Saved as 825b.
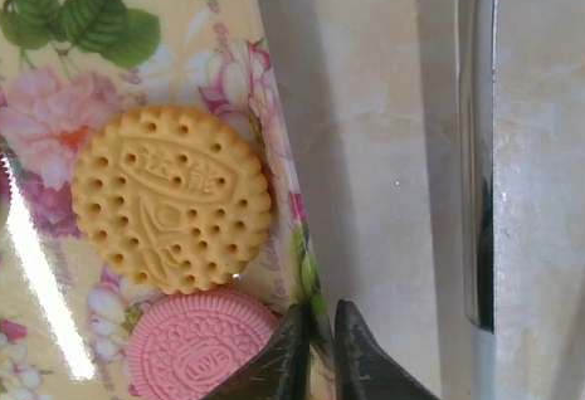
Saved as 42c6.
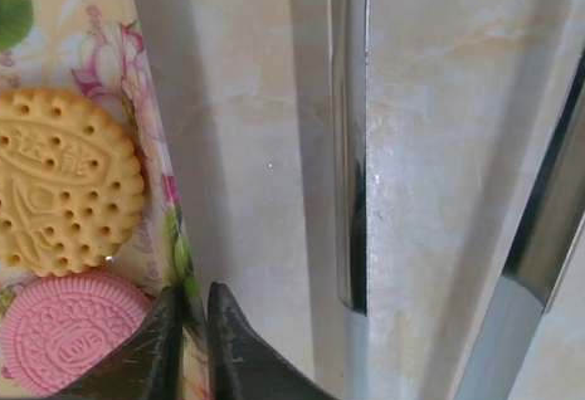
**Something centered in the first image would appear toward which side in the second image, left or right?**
left

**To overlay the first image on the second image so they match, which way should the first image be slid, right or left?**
left

